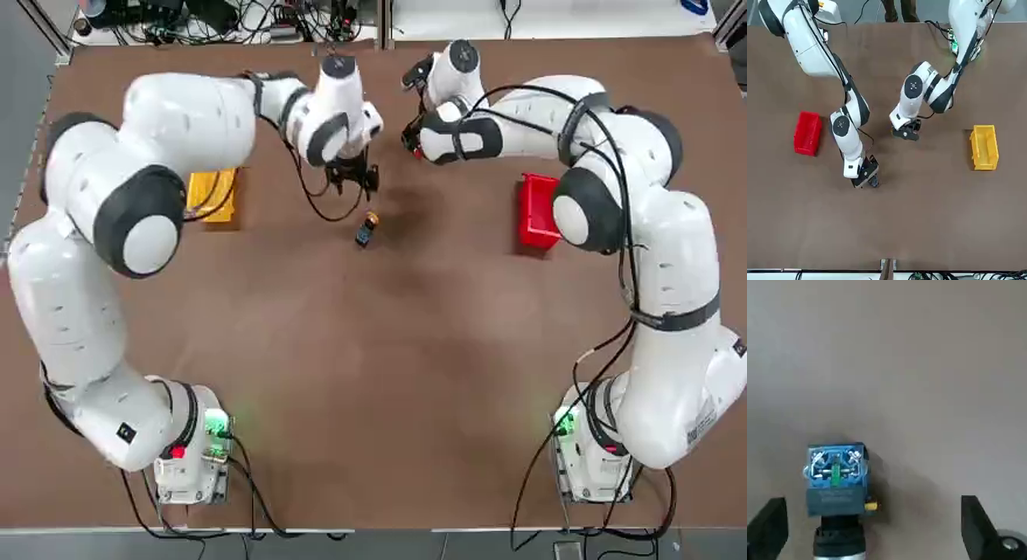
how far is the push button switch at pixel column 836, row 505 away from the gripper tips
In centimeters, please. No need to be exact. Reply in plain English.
From the fingertips, the distance to the push button switch at pixel column 836, row 505 comes to 2 centimetres.

